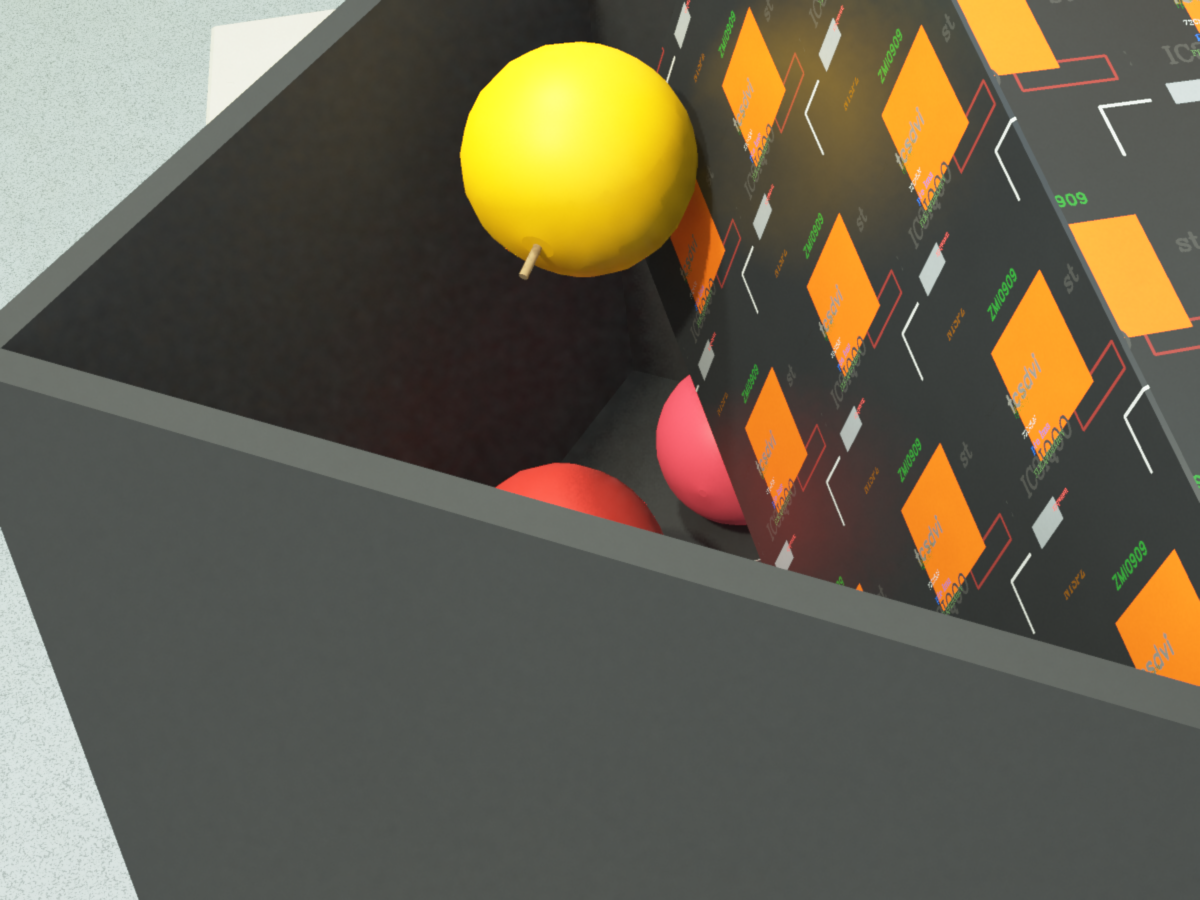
Relative to the camera, the point at <788, 303> sits at a depth of 601 millimetres.
Between the point at <682, 472> and the point at <455, 594>, the greater distance from the camera belongs to the point at <682, 472>.
The distance between the camera and the point at <481, 242> comes out to 736 millimetres.
The depth of the point at <649, 626> is 474 millimetres.
In this image, the depth of the point at <1059, 28> is roughly 492 millimetres.
The point at <267, 869> appears at a camera distance of 619 millimetres.
